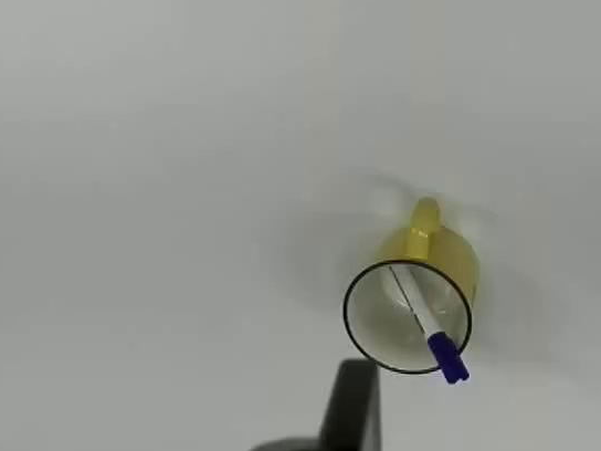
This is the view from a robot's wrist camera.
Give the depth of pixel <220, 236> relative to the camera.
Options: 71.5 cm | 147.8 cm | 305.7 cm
71.5 cm

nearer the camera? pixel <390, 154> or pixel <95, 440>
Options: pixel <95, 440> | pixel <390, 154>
pixel <390, 154>

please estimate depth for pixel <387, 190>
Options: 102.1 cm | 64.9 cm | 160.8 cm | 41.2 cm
64.9 cm

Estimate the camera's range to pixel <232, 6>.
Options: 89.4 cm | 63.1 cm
63.1 cm

